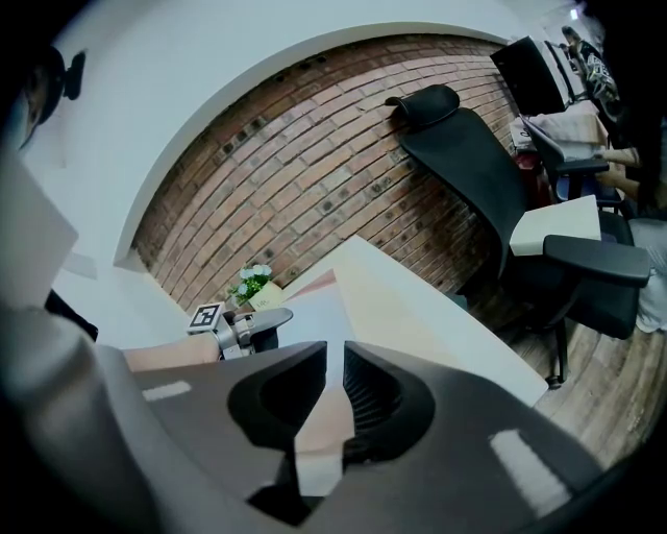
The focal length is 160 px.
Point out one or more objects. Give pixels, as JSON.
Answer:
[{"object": "folder", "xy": [313, 423]}]

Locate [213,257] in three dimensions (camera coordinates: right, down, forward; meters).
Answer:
(-0.505, -0.026, 0.558)

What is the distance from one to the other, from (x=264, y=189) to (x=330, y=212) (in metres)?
0.259

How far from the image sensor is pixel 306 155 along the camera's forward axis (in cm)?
49.3

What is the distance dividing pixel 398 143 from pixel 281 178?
47.3 centimetres

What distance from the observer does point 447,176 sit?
1.172 ft

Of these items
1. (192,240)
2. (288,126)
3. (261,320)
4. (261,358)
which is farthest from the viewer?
(192,240)

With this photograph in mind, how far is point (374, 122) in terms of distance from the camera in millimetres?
473

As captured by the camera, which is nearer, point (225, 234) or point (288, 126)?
point (288, 126)

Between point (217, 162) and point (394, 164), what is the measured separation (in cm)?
67.6

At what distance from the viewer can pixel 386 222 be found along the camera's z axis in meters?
0.608

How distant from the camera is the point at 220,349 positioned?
7.48 inches

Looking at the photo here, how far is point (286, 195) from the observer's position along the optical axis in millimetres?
530

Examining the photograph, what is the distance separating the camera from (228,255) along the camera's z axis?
1.855 feet

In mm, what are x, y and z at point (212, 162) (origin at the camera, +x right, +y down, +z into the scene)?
(-462, -381, 442)

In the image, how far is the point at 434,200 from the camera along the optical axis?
0.600m

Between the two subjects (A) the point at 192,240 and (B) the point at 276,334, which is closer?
(B) the point at 276,334

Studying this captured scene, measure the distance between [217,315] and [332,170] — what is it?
55.4 centimetres
